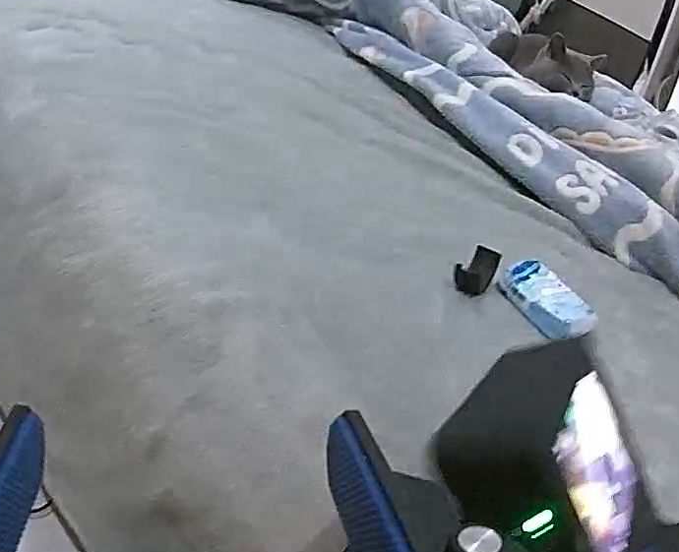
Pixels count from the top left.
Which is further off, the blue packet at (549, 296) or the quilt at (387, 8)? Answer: quilt
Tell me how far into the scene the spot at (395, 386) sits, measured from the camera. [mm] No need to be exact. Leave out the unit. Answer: 330
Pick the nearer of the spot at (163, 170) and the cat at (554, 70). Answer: spot at (163, 170)
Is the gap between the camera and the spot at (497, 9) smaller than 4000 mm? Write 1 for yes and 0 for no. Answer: 1
